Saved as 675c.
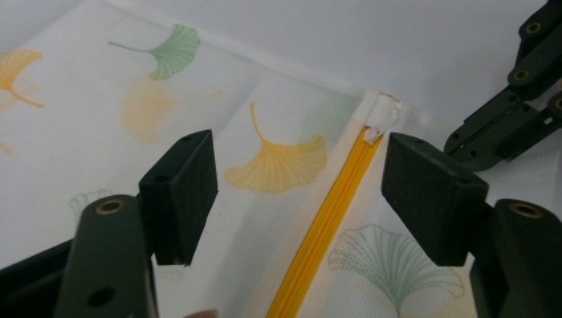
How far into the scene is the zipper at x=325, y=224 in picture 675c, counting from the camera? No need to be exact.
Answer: About 0.13 meters.
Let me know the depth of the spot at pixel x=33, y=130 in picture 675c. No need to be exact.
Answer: About 0.16 meters.
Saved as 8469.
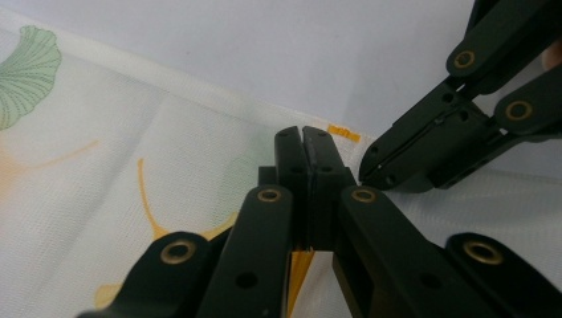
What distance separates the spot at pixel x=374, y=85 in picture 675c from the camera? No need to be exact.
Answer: About 0.18 meters.
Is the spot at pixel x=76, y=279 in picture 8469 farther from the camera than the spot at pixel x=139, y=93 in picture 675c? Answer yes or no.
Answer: No.
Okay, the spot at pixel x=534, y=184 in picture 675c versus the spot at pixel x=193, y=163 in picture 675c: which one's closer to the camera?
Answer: The spot at pixel x=193, y=163 in picture 675c.
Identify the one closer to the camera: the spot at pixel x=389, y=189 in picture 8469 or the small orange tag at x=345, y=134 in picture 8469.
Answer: The spot at pixel x=389, y=189 in picture 8469.
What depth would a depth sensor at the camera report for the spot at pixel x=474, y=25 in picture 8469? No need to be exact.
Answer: About 0.09 meters.
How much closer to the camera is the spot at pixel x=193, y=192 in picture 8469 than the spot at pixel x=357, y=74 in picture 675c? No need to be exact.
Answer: 0.08 meters.
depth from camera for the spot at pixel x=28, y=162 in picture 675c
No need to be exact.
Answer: About 0.15 meters.
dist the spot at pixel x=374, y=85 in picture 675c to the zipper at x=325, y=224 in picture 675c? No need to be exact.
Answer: About 0.10 meters.
